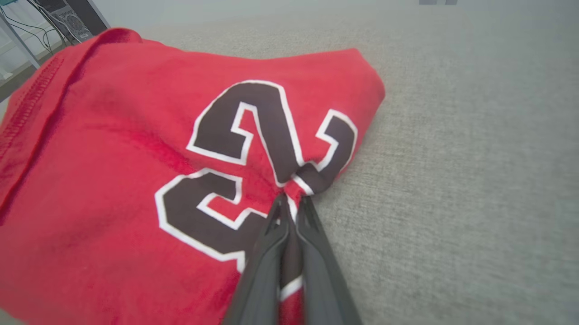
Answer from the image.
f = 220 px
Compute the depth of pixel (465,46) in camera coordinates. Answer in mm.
139 millimeters from the camera.
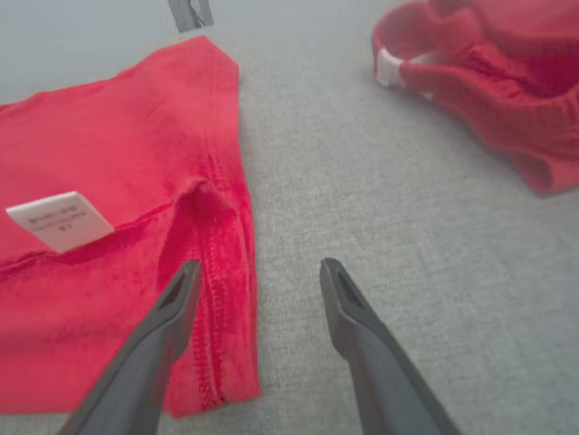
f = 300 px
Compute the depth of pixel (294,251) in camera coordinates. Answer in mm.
129 millimeters from the camera.
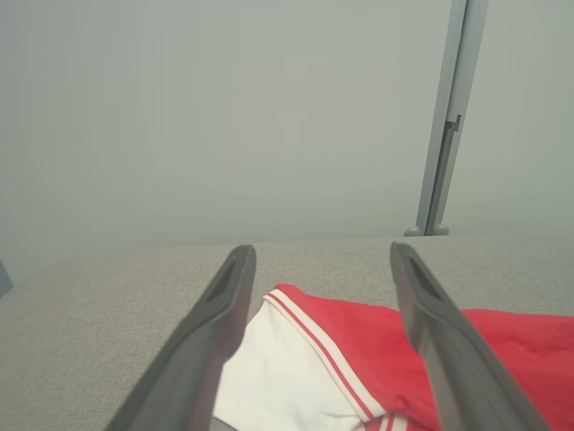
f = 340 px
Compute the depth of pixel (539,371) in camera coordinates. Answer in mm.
217 millimeters from the camera.
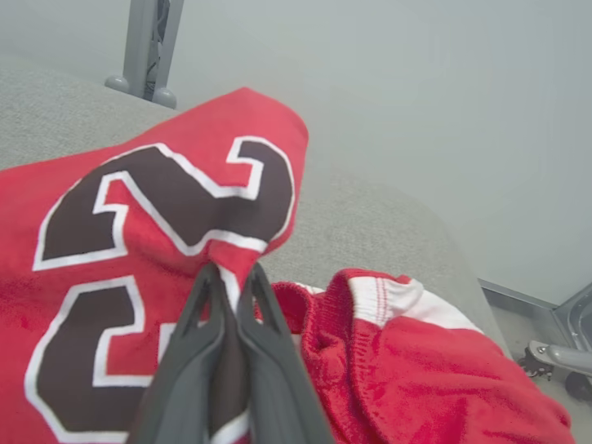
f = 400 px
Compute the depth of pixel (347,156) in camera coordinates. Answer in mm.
715 millimeters from the camera.
